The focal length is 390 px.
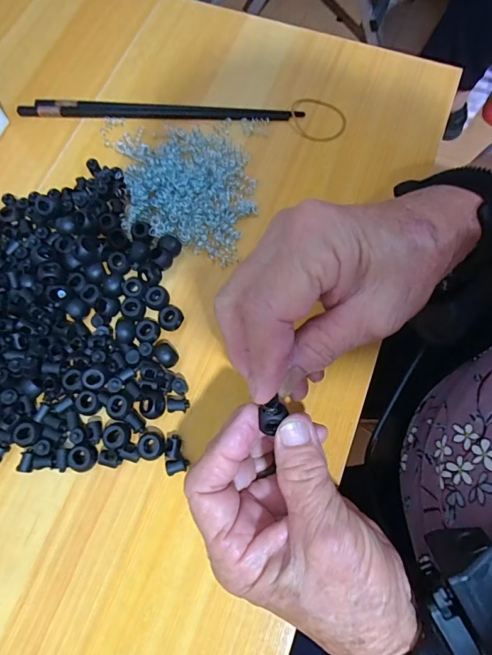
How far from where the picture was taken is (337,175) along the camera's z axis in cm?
33.0

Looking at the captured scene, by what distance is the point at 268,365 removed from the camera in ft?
0.588

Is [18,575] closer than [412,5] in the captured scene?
Yes

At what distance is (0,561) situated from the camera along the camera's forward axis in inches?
9.62

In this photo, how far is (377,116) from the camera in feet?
1.143

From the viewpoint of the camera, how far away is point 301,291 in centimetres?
16.6

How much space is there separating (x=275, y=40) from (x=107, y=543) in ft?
1.453

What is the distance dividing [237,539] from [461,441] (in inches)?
7.24

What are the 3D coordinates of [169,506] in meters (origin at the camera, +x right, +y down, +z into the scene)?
(-0.049, 0.114, 0.251)

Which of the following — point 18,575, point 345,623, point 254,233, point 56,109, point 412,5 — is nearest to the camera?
point 345,623

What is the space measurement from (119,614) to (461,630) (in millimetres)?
186

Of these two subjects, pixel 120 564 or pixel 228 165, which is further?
pixel 228 165

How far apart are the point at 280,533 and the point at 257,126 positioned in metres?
0.312

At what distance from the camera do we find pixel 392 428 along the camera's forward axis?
0.429 m

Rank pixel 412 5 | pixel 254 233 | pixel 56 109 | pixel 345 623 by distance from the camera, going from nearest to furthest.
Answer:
pixel 345 623 < pixel 254 233 < pixel 56 109 < pixel 412 5

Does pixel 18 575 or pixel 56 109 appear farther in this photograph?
pixel 56 109

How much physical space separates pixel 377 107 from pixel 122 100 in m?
0.227

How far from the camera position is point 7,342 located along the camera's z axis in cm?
26.6

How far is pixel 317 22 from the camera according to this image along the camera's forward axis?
1.124m

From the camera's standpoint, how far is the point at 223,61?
37.0cm

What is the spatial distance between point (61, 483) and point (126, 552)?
2.39 inches

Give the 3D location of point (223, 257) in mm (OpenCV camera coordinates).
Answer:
(-18, -53, 299)

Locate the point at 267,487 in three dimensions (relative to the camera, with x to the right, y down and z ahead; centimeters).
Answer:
(1.2, 9.0, 22.3)
